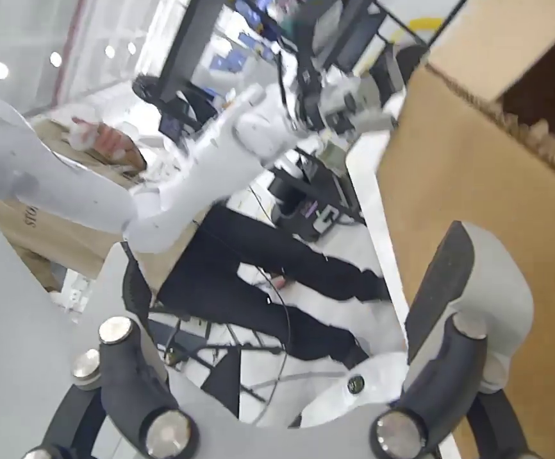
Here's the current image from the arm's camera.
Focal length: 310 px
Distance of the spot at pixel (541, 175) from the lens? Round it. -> 13 centimetres.
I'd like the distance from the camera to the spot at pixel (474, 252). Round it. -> 8 centimetres.
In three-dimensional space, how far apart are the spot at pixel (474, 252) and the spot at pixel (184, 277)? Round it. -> 98 centimetres.
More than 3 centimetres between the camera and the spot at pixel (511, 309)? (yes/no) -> Yes.
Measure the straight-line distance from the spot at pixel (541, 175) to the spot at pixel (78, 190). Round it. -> 61 centimetres.
